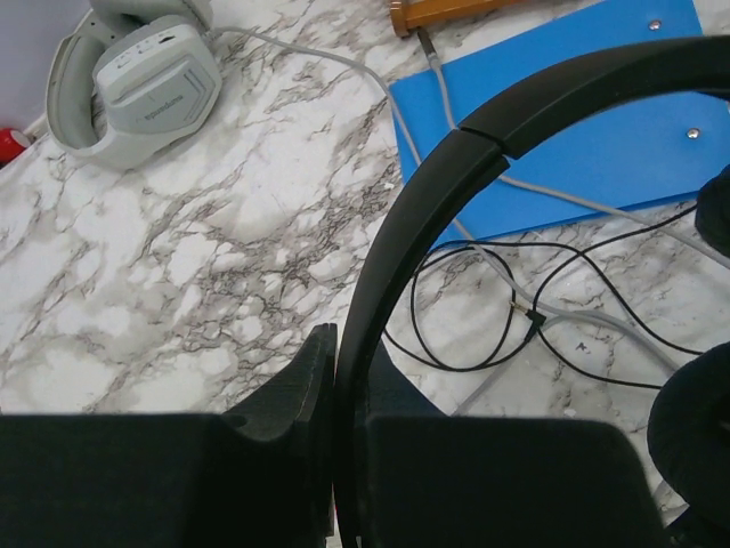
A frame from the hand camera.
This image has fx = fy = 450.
1. What's the camera's distance to the point at (508,235)? Report lengths in millimetres.
345
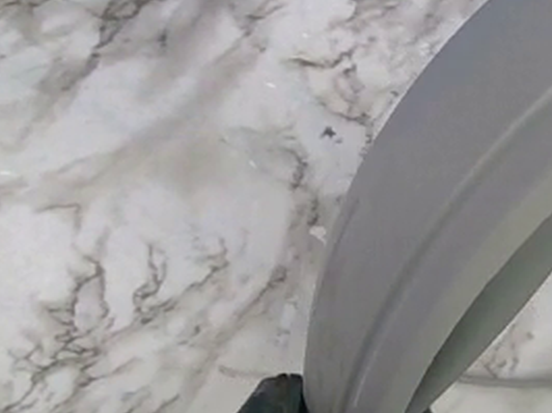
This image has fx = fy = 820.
2. What's the camera's distance to the point at (133,387)? Report lengths in millimetres.
374
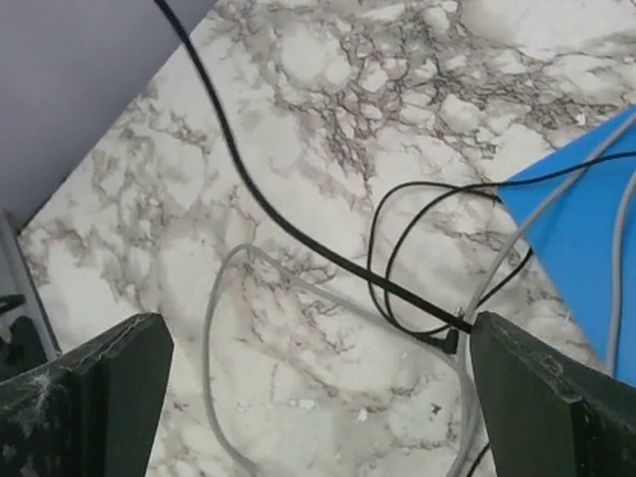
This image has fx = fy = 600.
3. What's the camera's distance to the point at (551,267)? Report lengths in millimetres.
320
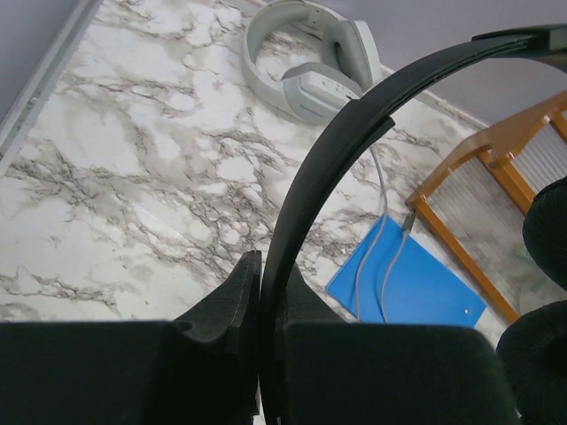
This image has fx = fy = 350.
4. What's the camera's distance to the point at (313,187)? Report lengths in millimetres.
82
